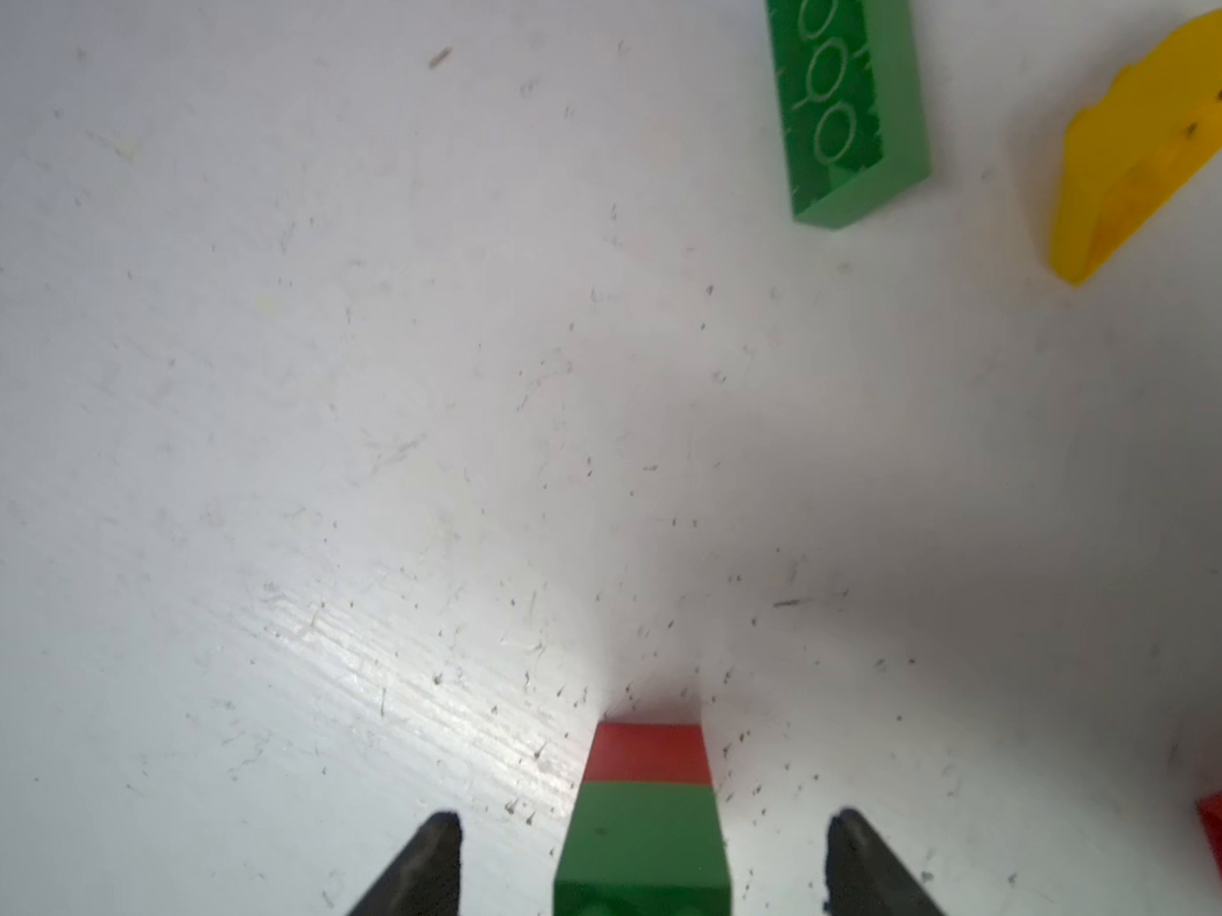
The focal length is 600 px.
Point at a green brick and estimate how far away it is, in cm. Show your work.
Pixel: (848, 84)
Edges: (780, 106), (919, 89)
Span in pixels = √((919 − 780)² + (106 − 89)²) = 140 px
Actual span ≈ 3.7 cm
Distance = focal length × actual span ÷ span in pixels = 600 × 3.7 ÷ 140 = 15.9 cm
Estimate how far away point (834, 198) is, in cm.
16.1
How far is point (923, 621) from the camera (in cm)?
17.9
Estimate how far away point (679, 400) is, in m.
0.18
